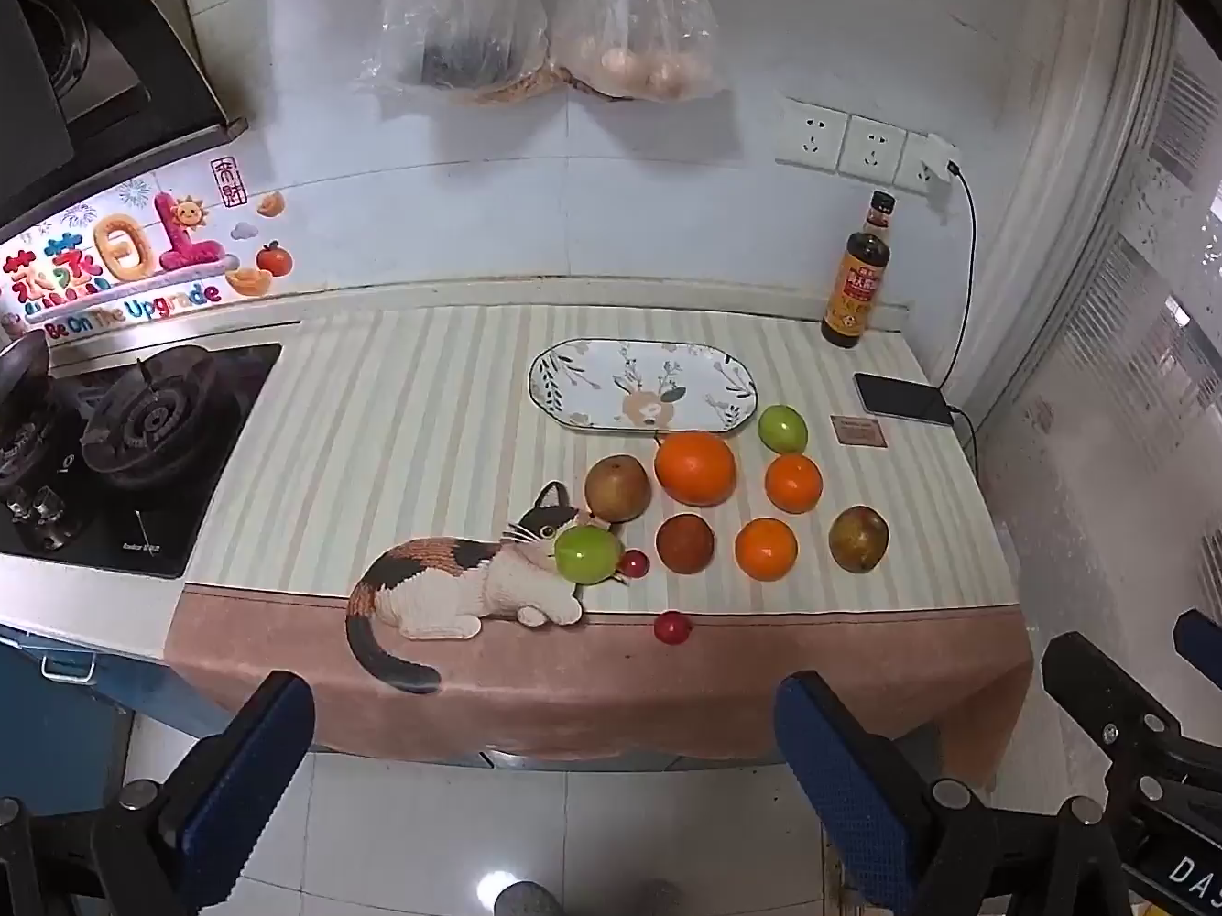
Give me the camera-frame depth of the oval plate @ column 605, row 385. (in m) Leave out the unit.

0.683

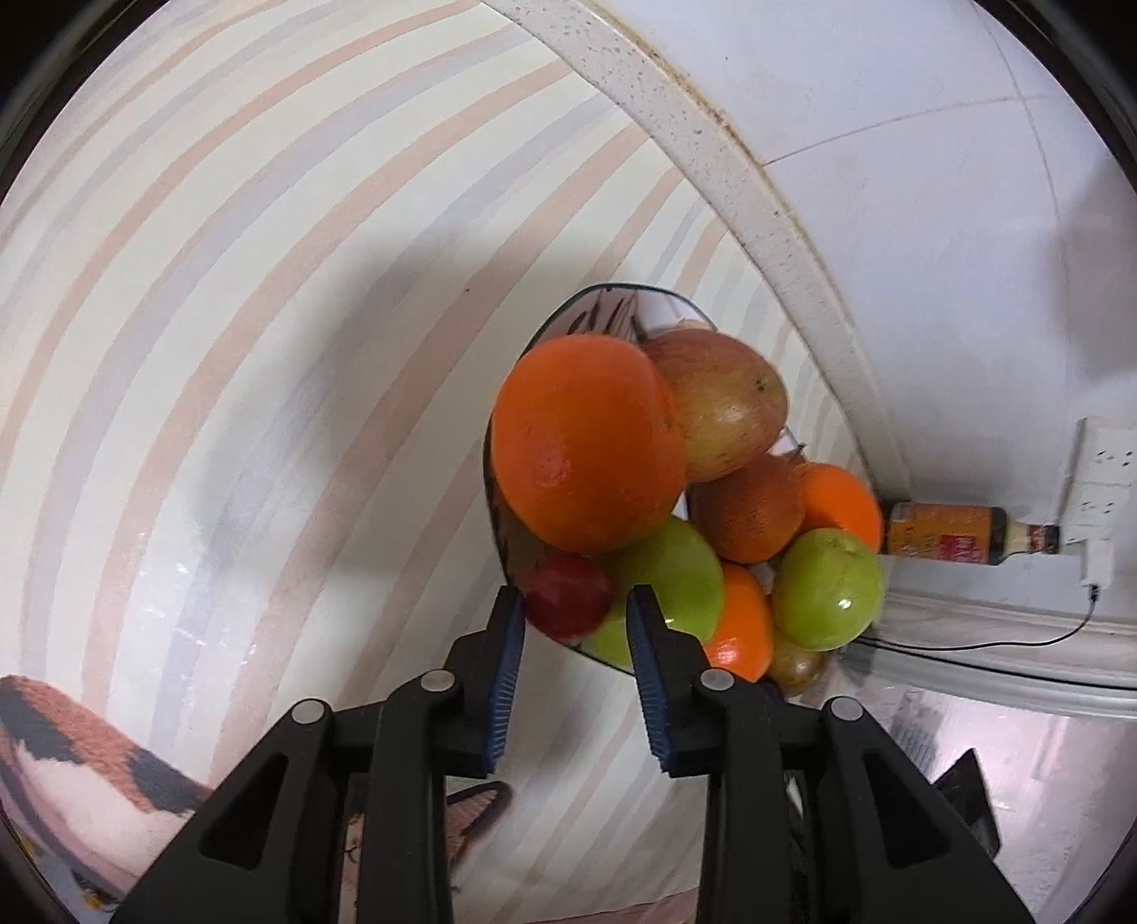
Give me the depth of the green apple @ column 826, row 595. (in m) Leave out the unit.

0.153

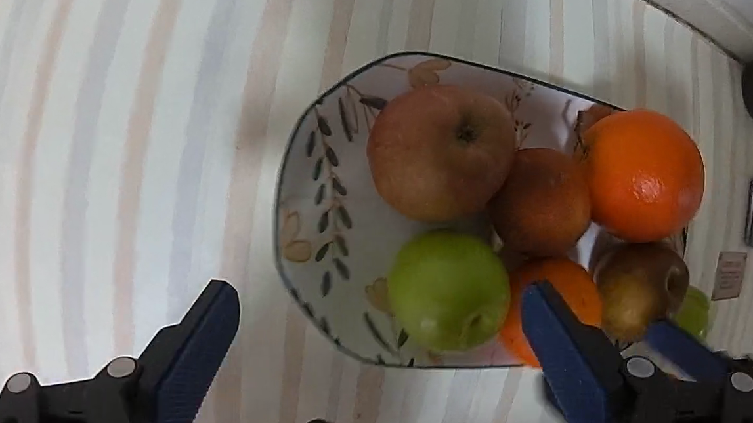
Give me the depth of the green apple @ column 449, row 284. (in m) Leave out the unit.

0.160

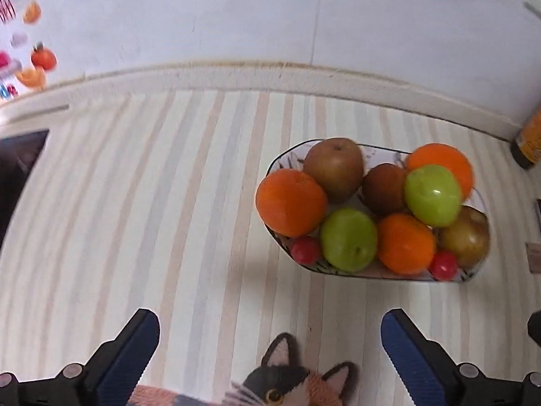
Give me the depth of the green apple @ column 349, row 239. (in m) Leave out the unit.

0.226

